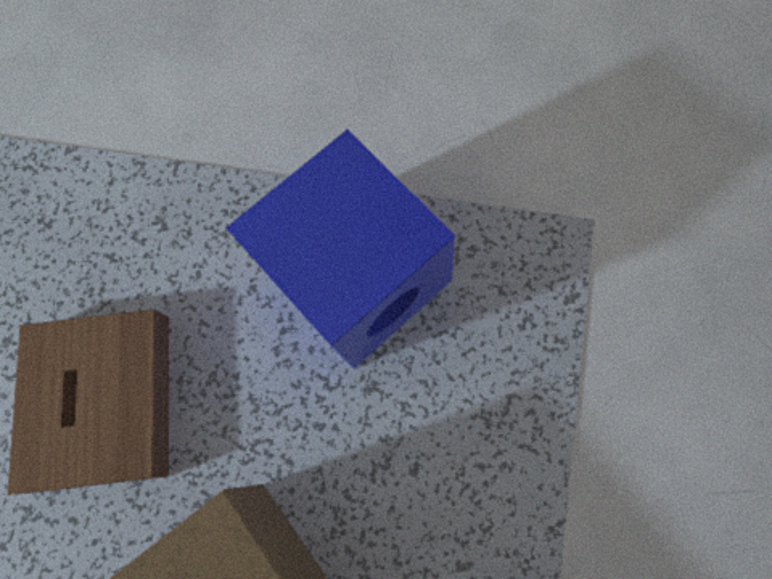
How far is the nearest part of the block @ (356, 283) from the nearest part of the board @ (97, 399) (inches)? Around 2.0 in
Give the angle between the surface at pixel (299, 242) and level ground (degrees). Around 0 degrees
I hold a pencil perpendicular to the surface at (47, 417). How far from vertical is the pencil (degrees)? Around 0 degrees
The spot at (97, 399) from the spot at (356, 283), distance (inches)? Around 5.2 in
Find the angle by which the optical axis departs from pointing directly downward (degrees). Around 17 degrees
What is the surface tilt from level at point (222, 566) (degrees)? Around 0 degrees
